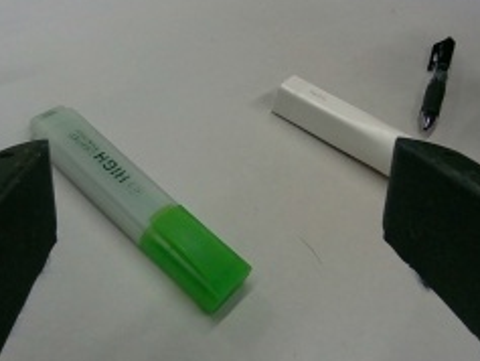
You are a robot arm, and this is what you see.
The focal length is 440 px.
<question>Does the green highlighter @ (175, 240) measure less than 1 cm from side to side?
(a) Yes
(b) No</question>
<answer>(b)</answer>
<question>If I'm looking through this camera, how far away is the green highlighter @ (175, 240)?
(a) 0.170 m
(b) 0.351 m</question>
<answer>(a)</answer>
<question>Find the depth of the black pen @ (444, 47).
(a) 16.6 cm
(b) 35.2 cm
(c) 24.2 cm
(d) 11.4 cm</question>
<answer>(b)</answer>
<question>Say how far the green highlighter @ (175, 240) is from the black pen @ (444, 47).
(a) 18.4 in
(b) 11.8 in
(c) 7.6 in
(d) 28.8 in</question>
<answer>(b)</answer>
